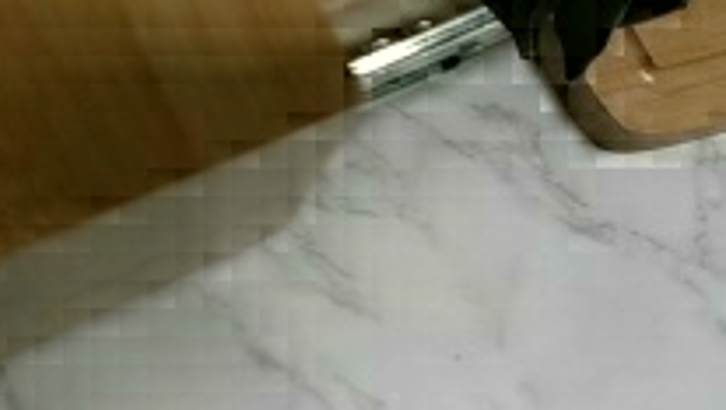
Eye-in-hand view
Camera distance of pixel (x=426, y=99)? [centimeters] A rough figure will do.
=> 36 cm, roughly.
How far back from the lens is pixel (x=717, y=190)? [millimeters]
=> Maybe 378 mm.
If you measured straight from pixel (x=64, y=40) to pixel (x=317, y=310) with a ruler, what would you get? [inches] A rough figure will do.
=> It's about 6 in.
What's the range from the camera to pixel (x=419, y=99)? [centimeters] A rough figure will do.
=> I'd estimate 36 cm.
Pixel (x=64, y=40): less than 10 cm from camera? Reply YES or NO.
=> NO
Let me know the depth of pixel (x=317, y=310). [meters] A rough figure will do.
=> 0.33 m from the camera.
